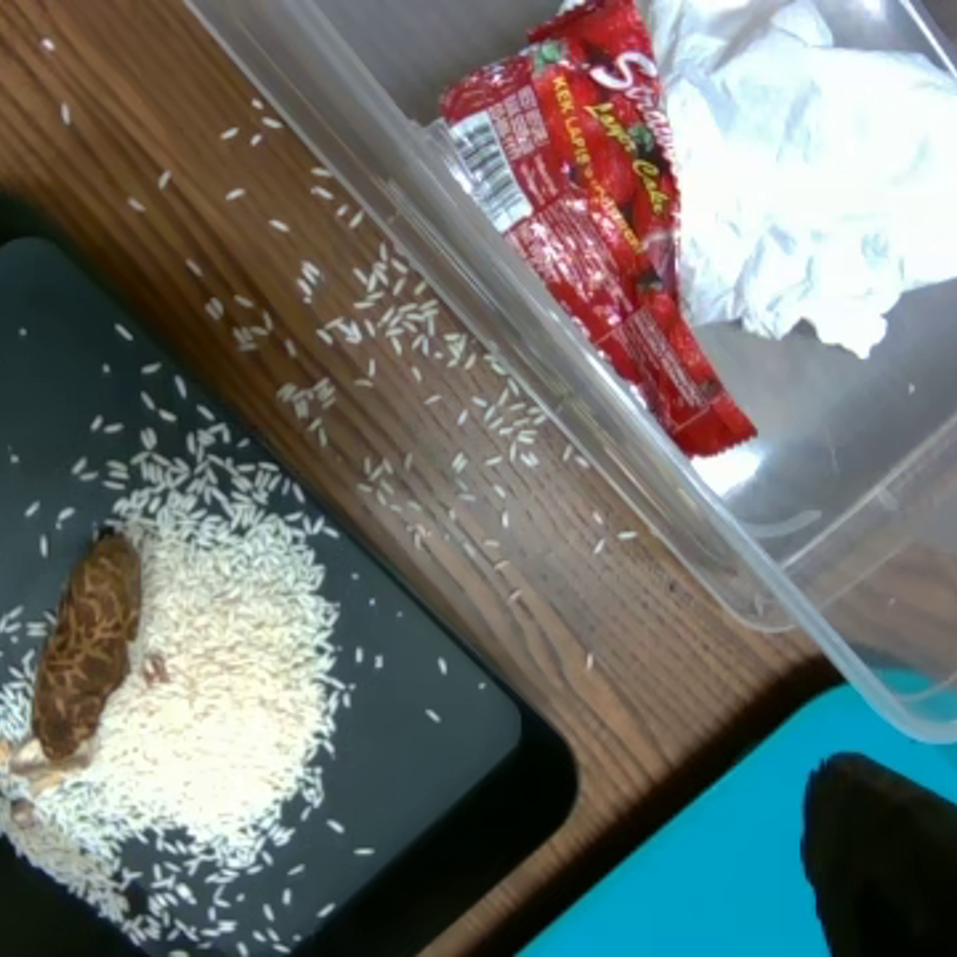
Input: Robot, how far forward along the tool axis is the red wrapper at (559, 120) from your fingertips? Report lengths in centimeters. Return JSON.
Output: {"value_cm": 19.5}
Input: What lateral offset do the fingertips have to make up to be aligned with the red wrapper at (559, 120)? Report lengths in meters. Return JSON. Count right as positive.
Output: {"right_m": 0.045}
